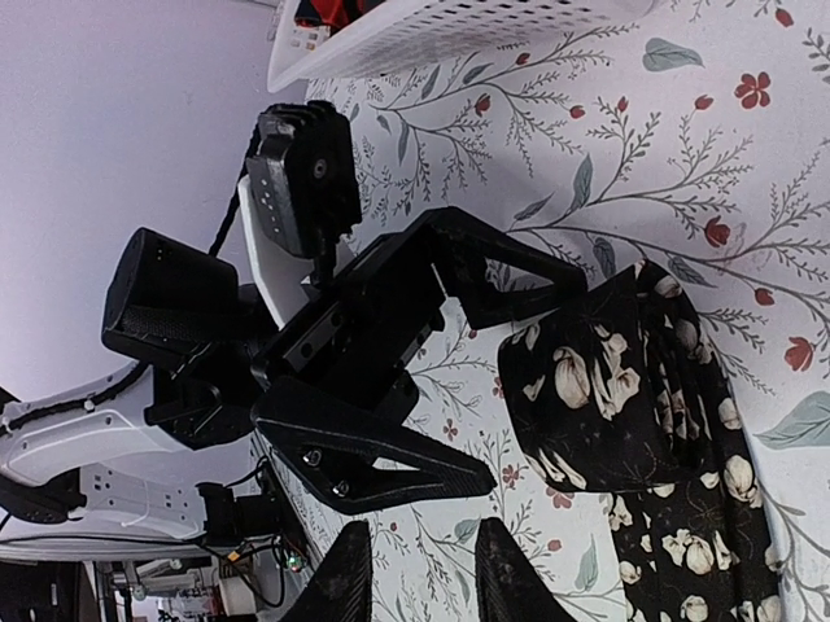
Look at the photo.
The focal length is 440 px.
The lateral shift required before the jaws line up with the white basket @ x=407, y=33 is 0.5 centimeters left.
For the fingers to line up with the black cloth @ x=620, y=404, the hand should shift 6.1 centimeters right.
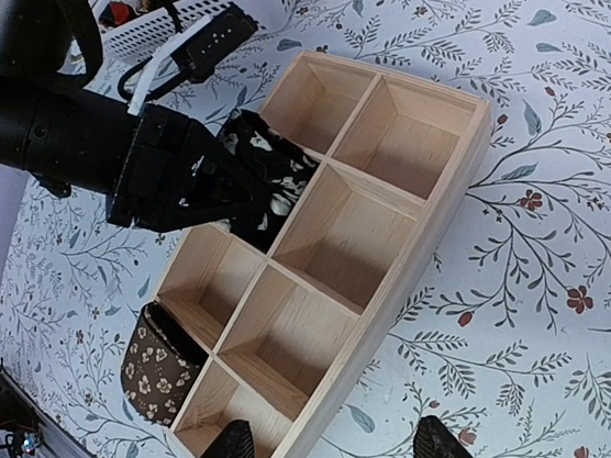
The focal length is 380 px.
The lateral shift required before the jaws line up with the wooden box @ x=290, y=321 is 2.8 centimeters left.
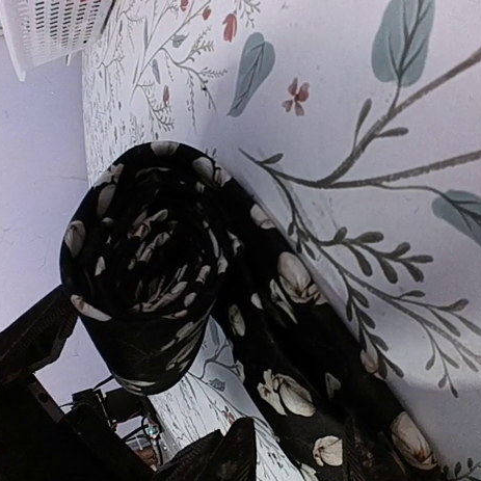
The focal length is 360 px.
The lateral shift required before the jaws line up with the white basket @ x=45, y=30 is 24.1 centimeters left.
